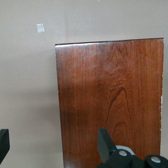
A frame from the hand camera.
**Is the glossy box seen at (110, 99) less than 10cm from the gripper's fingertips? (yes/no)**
No

